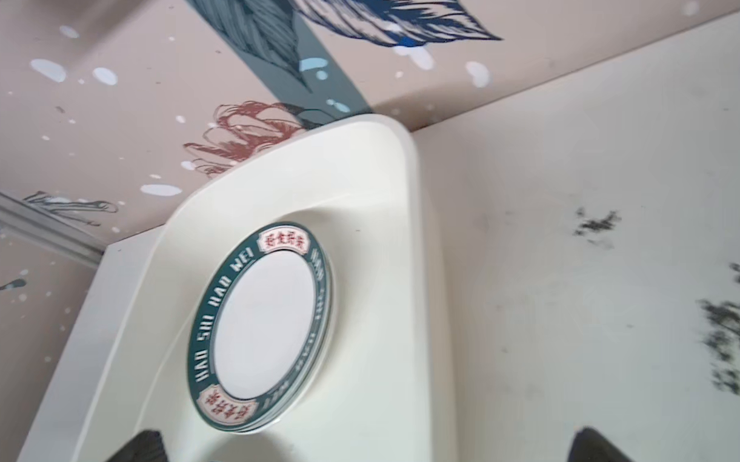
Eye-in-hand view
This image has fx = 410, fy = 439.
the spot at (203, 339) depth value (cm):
42.4
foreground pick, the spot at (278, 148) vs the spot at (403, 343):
spot at (403, 343)
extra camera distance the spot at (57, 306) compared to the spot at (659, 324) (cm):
47.5
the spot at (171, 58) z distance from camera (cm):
40.9
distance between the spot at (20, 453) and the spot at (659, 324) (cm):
86.7
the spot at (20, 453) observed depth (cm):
64.4
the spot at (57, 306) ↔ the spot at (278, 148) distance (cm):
60.4
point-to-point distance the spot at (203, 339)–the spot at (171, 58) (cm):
27.1
